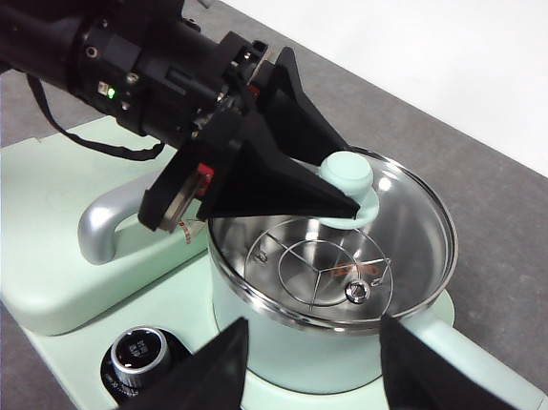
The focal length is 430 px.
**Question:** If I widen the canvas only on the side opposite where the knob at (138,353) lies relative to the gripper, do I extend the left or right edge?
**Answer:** right

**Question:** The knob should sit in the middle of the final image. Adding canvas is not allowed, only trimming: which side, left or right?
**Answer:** right

